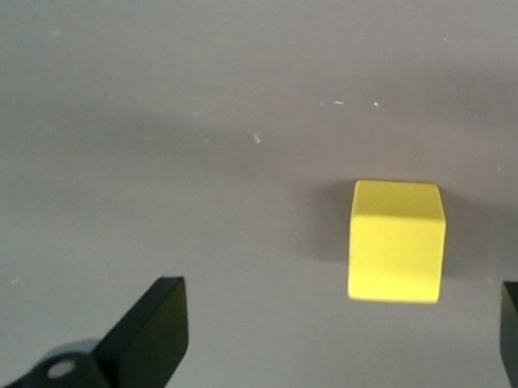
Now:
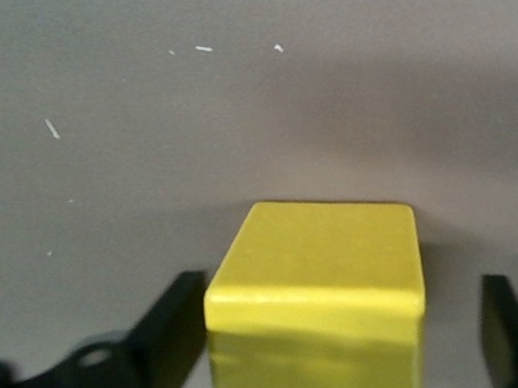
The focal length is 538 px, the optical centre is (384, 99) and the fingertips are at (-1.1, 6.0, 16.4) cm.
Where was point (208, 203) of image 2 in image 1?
[334, 180]
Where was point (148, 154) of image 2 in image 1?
[305, 153]
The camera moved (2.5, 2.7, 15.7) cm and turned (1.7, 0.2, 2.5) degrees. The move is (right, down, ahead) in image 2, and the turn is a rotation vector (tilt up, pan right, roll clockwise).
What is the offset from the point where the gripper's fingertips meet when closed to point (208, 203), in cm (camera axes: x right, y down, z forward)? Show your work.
Match in image 1: (334, 180)
Lens distortion: small
Corrected for the turn = (334, 180) rotated by (-1.7, -0.2, -2.5) degrees = (336, 199)
Disparity in x = 336 − 208 = 128 px
Pixels from centre = 336 − 384 = -48 px
Depth = (focal length × move right − pixels from centre × move ahead) ÷ disparity = (538 × 2.5 − (-48) × 15.7) ÷ 128 = (1345 − (-753.6)) ÷ 128 = 2098.6 ÷ 128 = 16.4 cm
Right of the camera = (x − centre x) × depth ÷ focal length = (208 − 384) × 16.4 ÷ 538 = -5.4 cm
Down from the camera = (y − centre y) × depth ÷ focal length = (203 − 99) × 16.4 ÷ 538 = 3.2 cm
From the fingertips = (right, down, depth) − fingertips = (-5.4, 3.2, 16.4) − (-1.1, 6.0, 16.4) = (-4.3, -2.8, 0.0) cm
Between the fingers? no
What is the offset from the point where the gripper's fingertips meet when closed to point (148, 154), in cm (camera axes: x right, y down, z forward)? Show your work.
Match in image 1: (305, 153)
Lens distortion: small
Corrected for the turn = (305, 153) rotated by (-1.7, -0.2, -2.5) degrees = (306, 173)
Disparity in x = 306 − 148 = 158 px
Pixels from centre = 306 − 384 = -78 px
Depth = (focal length × move right − pixels from centre × move ahead) ÷ disparity = (538 × 2.5 − (-78) × 15.7) ÷ 158 = (1345 − (-1224.6)) ÷ 158 = 2569.6 ÷ 158 = 16.3 cm
Right of the camera = (x − centre x) × depth ÷ focal length = (148 − 384) × 16.3 ÷ 538 = -7.2 cm
Down from the camera = (y − centre y) × depth ÷ focal length = (154 − 99) × 16.3 ÷ 538 = 1.7 cm
From the fingertips = (right, down, depth) − fingertips = (-7.2, 1.7, 16.3) − (-1.1, 6.0, 16.4) = (-6.1, -4.3, -0.1) cm
Between the fingers? no
